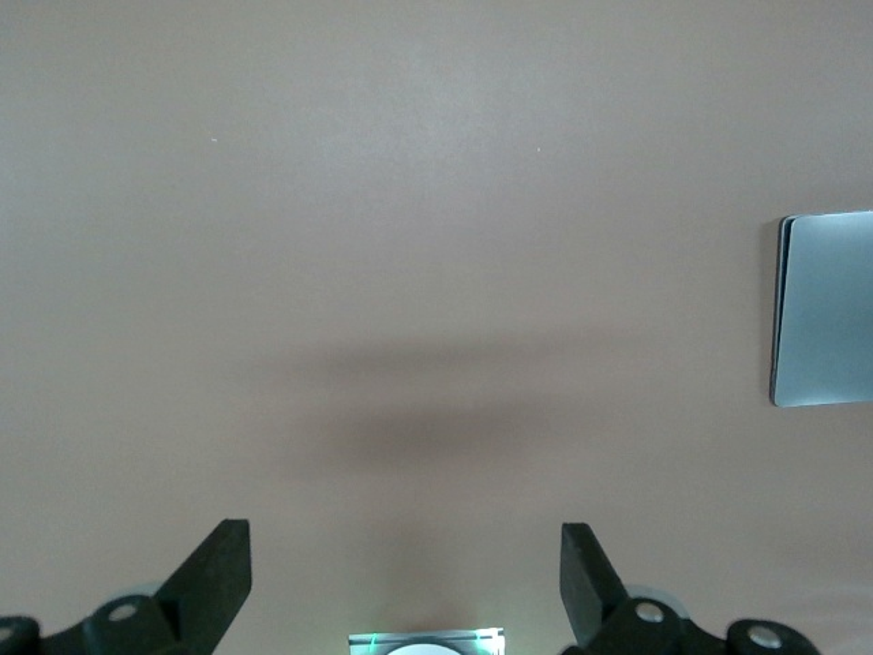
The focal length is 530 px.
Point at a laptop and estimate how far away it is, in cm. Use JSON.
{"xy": [825, 307], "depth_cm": 56.6}
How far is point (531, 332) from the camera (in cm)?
57.8
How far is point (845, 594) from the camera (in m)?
0.644
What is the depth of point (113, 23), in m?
0.511
